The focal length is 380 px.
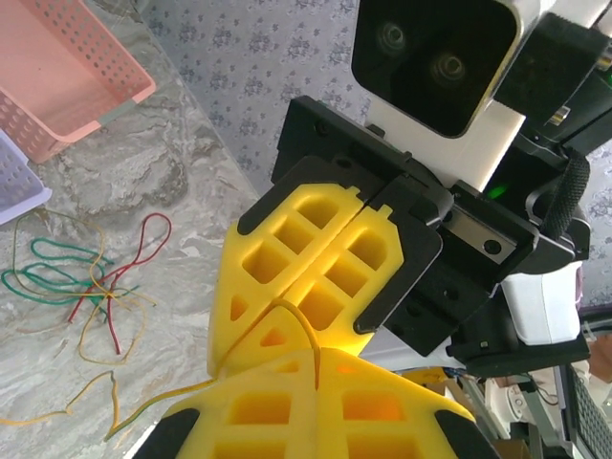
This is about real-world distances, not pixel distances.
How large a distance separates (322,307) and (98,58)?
2.158 ft

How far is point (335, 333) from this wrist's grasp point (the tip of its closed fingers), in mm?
11

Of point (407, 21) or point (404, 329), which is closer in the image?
point (407, 21)

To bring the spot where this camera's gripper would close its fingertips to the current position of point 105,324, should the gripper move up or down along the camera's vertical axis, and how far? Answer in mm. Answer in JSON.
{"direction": "down", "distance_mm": 87}

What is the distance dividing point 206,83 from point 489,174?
815 millimetres

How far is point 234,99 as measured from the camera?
81.7 centimetres

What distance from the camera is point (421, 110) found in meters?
0.12

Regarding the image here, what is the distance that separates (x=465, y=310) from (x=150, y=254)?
52.3 cm

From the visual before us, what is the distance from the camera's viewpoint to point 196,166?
2.333ft

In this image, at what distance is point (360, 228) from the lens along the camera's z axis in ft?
0.37

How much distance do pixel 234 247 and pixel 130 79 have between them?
608 millimetres

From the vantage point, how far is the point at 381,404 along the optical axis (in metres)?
0.07

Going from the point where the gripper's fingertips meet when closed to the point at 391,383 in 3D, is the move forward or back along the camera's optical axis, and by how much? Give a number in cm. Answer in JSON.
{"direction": "back", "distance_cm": 2.1}

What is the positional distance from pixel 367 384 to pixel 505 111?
0.305 feet

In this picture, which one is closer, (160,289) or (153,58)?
(160,289)

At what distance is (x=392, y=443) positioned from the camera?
0.06m

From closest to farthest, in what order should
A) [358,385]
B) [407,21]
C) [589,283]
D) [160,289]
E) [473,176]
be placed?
[358,385]
[407,21]
[473,176]
[160,289]
[589,283]

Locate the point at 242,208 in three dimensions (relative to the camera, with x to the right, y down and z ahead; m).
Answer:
(-0.139, -0.043, 0.764)

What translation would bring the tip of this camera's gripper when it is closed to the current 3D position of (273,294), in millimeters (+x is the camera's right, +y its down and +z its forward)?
(-11, -18, 7)

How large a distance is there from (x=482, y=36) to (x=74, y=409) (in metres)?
0.52

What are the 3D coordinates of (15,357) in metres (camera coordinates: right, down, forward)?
(-0.319, 0.137, 0.401)

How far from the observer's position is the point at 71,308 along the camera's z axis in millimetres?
459

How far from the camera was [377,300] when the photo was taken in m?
0.10

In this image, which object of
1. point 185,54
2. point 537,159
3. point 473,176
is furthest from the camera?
point 185,54

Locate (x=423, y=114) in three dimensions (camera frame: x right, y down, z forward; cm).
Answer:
(3.5, -3.6, 11.5)

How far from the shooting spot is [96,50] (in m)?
0.58
